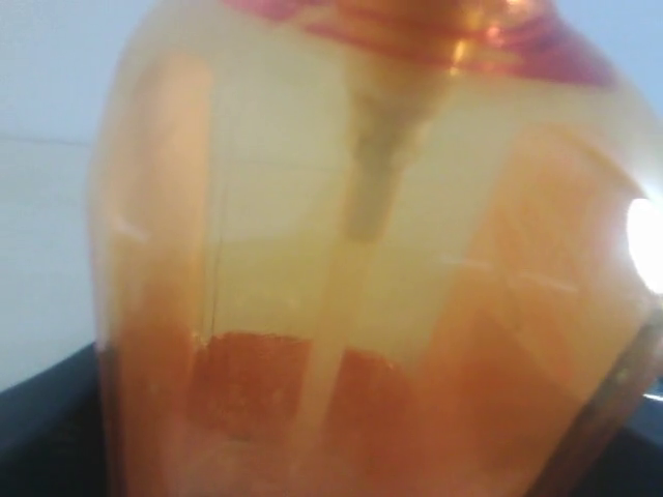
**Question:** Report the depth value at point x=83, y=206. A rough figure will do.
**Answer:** The depth is 0.38 meters.

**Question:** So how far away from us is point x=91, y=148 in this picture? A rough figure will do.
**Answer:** Approximately 0.45 meters.

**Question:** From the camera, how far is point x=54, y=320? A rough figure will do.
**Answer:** I'd estimate 0.29 meters.

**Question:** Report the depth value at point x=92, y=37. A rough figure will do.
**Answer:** Somewhere near 0.41 meters.

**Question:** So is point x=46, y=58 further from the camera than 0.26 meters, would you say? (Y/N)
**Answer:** Y

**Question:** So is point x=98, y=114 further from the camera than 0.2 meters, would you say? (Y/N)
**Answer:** Y

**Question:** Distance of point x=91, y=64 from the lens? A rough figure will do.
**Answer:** 0.42 meters, roughly.

